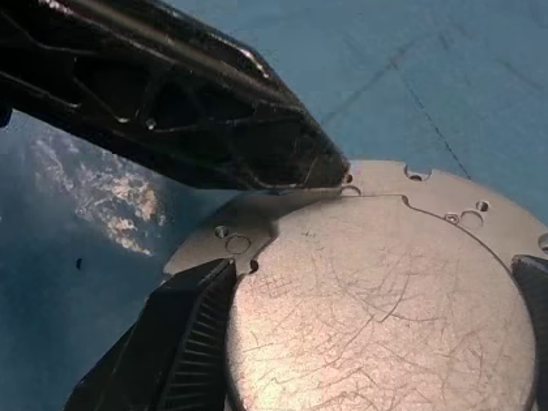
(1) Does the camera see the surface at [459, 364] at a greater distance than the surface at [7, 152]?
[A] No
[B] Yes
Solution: A
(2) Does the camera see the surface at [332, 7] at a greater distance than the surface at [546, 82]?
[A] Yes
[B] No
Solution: A
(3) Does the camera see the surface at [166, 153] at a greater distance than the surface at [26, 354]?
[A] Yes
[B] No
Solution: B
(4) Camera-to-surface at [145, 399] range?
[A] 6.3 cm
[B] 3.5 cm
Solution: A
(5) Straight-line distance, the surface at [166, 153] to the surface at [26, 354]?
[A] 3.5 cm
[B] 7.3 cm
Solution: B
